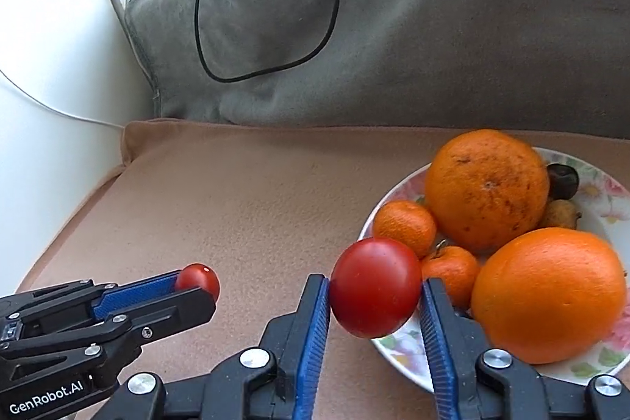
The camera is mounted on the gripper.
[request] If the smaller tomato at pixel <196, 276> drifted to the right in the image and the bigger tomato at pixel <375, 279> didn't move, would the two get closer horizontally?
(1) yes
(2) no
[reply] 1
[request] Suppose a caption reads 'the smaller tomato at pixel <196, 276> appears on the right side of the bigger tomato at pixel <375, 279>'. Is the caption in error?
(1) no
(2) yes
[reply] 2
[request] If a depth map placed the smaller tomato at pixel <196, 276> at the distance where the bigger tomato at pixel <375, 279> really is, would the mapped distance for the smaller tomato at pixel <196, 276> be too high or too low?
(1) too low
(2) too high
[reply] 1
